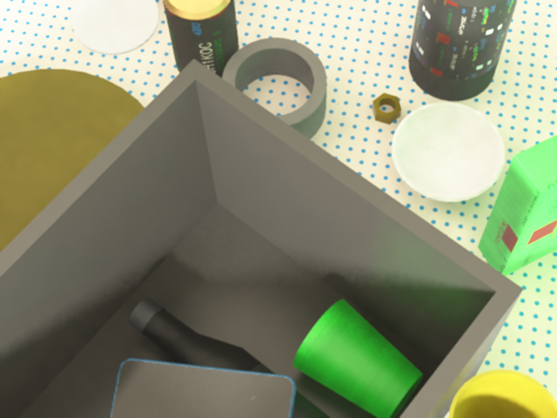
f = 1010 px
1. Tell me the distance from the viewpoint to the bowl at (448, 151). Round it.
98 centimeters
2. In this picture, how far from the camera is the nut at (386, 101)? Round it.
100 centimeters
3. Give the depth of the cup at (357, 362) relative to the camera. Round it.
83 centimeters
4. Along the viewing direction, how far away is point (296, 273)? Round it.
93 centimeters
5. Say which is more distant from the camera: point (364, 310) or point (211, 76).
Point (364, 310)
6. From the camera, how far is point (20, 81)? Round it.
101 centimeters
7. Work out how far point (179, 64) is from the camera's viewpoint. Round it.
100 centimeters
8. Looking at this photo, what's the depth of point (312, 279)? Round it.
93 centimeters
